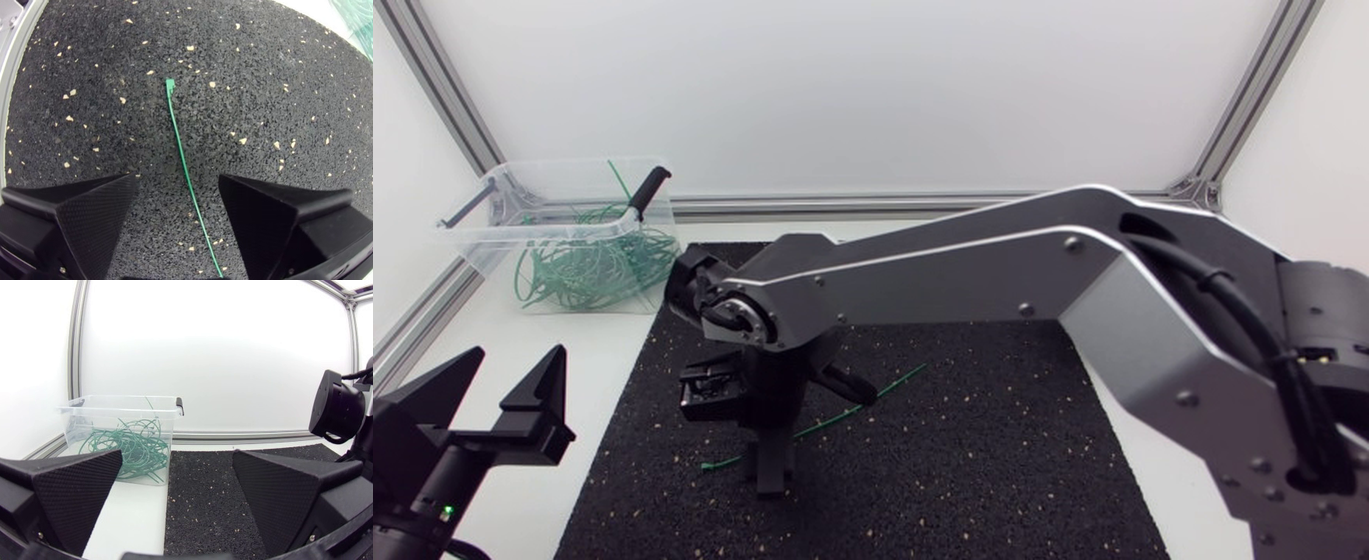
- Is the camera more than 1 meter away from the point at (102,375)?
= No
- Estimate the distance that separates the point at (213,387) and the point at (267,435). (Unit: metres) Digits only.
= 0.278
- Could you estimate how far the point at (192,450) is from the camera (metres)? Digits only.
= 0.569
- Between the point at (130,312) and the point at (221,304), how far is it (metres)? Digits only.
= 0.330
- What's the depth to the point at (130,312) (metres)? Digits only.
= 0.520
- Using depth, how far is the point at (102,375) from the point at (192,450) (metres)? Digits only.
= 0.411
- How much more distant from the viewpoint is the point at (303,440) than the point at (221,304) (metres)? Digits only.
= 0.117
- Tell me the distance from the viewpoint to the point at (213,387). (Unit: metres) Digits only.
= 0.610
